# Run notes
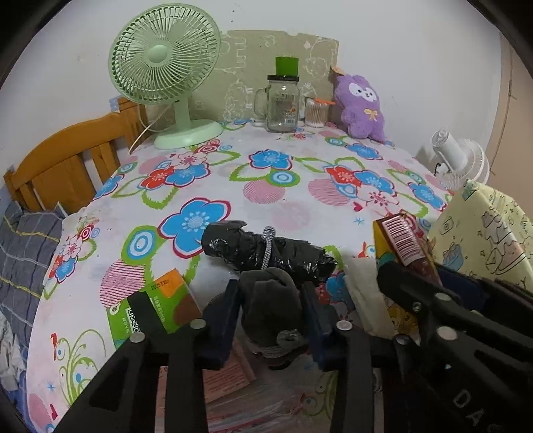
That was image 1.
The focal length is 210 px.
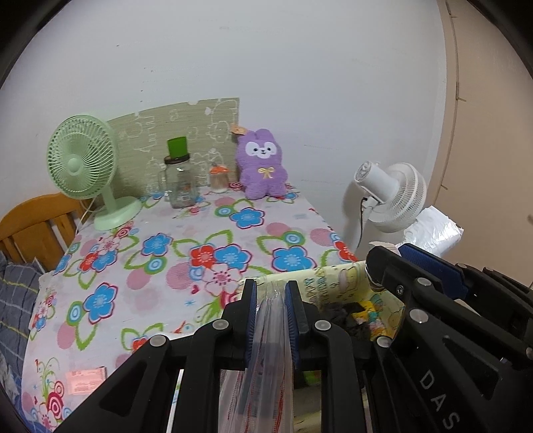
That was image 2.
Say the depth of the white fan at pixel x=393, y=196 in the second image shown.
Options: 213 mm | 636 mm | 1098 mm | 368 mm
636 mm
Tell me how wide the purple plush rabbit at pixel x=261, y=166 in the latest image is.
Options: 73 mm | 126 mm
126 mm
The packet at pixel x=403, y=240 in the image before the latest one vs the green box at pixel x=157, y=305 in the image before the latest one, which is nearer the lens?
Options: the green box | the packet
the packet
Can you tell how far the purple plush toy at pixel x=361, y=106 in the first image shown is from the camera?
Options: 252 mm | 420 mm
420 mm
